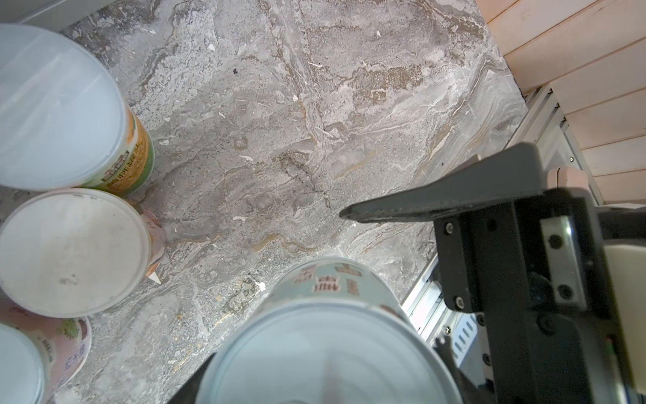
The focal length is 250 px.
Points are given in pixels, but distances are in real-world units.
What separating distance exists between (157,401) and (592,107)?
0.731m

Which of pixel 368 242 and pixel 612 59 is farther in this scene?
pixel 612 59

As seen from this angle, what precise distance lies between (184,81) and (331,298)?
0.243 meters

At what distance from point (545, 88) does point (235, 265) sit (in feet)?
1.943

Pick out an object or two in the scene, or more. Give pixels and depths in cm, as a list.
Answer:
- pink can (61,338): 15.9 cm

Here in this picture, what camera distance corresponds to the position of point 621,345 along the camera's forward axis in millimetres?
95

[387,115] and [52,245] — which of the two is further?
[387,115]

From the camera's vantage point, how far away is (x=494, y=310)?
0.420ft

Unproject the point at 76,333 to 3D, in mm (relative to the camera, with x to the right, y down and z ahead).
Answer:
(-173, 86, 175)

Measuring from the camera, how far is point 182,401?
67 millimetres

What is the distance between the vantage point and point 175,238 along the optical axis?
0.222 metres

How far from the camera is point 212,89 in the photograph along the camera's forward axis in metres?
0.244

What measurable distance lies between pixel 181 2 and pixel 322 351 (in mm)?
296

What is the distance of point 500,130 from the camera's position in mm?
412

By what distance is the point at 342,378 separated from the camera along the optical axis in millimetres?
68

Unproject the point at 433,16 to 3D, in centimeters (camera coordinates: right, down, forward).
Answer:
(15.2, -23.9, 36.8)

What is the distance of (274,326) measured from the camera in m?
0.068
